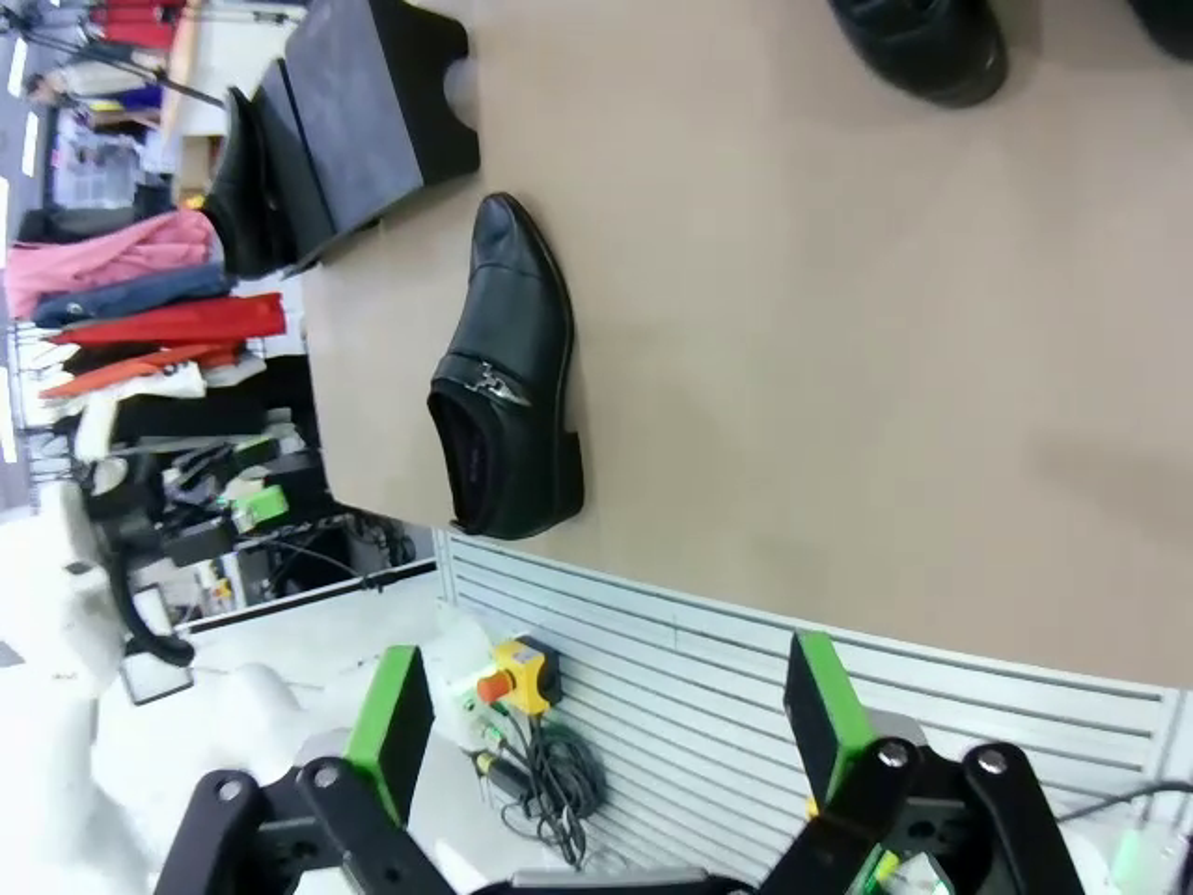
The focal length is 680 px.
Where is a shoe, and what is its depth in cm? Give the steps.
Pixel: (515, 474)
Endpoints: (491, 196), (511, 539)
Size in pixels = sqrt((511 - 491)^2 + (539 - 196)^2) = 344 px
Physical size ≈ 27.3 cm
Distance from the camera = focal length * physical size / size in pixels = 680 * 27.3 / 344 = 54.0 cm
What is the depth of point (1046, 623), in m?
0.29
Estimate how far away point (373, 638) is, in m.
1.17
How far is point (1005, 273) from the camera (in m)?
0.27
